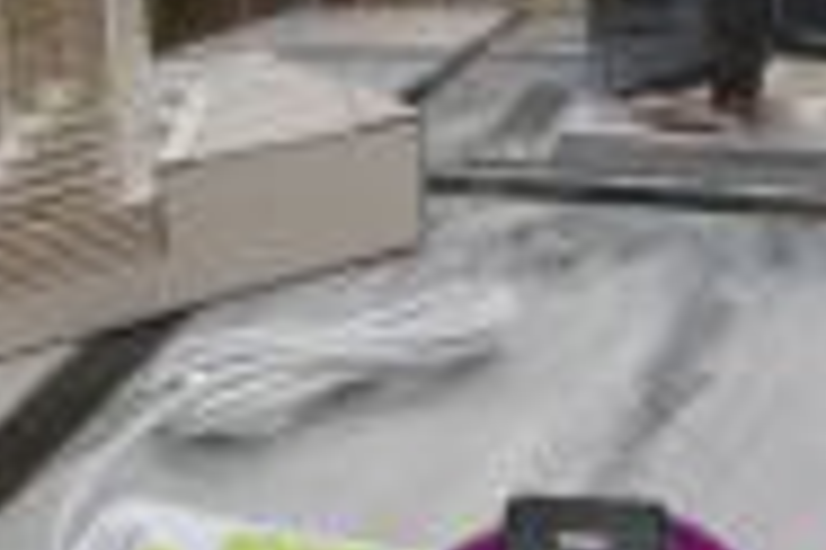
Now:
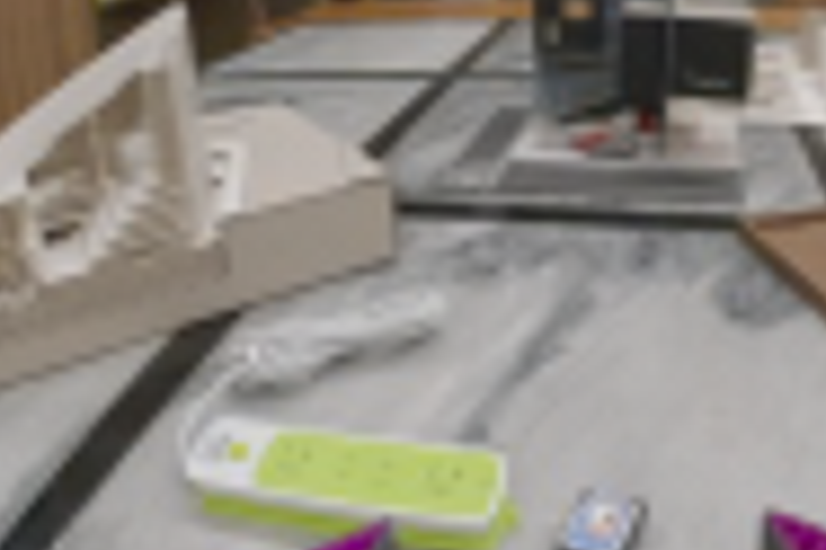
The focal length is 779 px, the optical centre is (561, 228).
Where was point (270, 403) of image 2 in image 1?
[222, 468]
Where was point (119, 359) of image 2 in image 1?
[2, 378]
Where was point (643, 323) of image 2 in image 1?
[813, 340]
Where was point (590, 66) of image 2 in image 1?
[653, 29]
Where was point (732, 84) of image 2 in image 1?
out of view
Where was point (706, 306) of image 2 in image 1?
out of view
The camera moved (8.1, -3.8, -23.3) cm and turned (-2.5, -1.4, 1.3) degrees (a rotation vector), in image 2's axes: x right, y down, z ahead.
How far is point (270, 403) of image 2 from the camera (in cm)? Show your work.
Match in image 1: (222, 468)
Lens distortion: too large to triangulate
Estimated depth ≈ 53.6 cm
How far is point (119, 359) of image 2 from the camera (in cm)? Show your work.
Match in image 1: (2, 378)
Lens distortion: too large to triangulate
Estimated depth ≈ 57.4 cm
